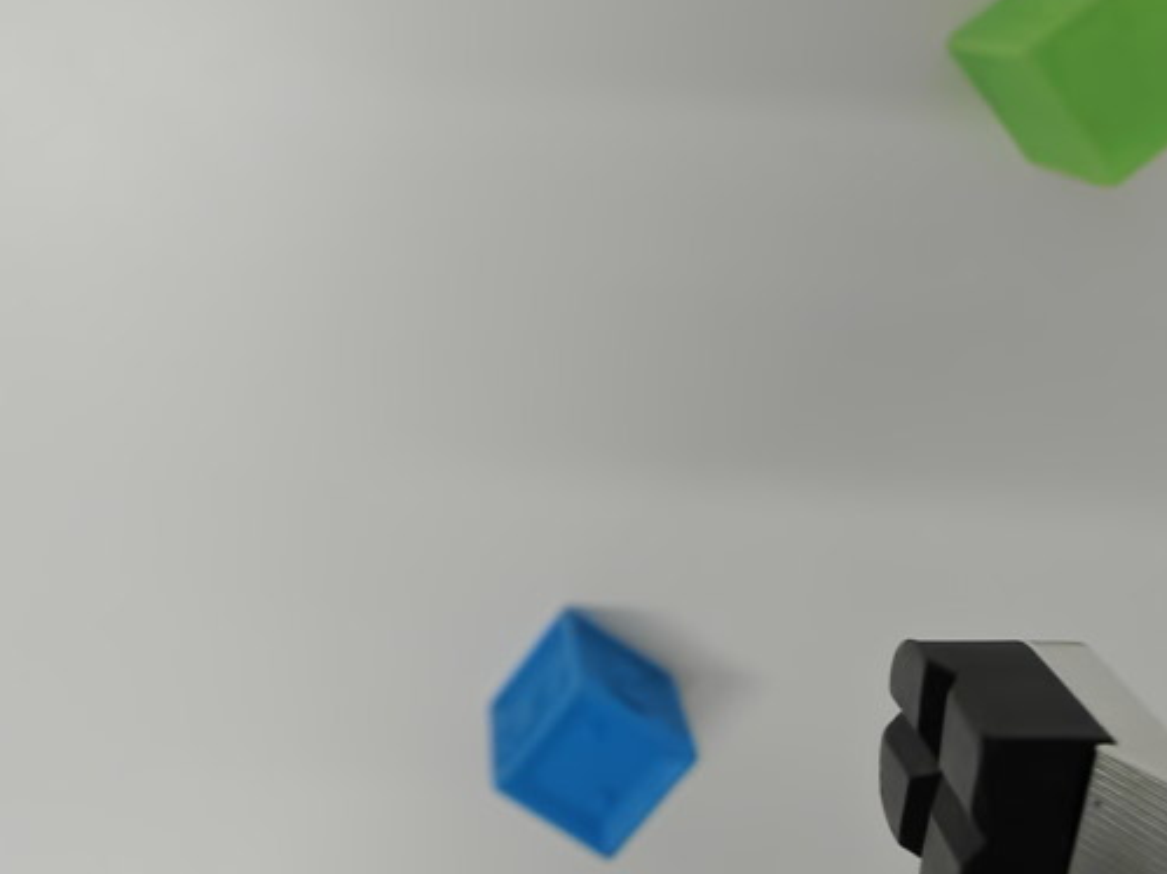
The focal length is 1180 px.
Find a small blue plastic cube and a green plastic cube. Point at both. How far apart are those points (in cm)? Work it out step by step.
Small blue plastic cube: pixel (594, 741), depth ≈ 42.7 cm
Green plastic cube: pixel (1067, 57), depth ≈ 35.4 cm
Difference across the image ≈ 26.2 cm
Depth difference = 42.7 − 35.4 = 7.3 cm
Total distance = √(difference across the image² + depth difference²) = √(26.2² + 7.3²) = 27.2 cm
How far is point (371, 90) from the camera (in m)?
0.41
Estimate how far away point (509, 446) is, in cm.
44.7
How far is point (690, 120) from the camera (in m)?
0.41
